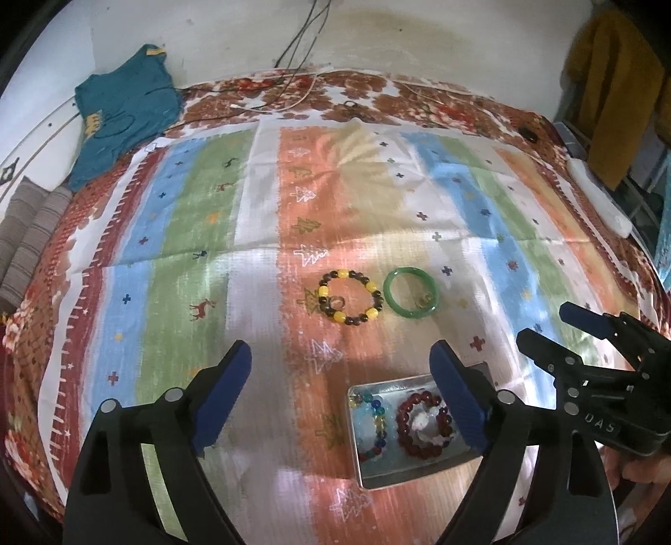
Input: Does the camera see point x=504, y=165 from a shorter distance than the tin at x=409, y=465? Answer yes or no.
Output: No
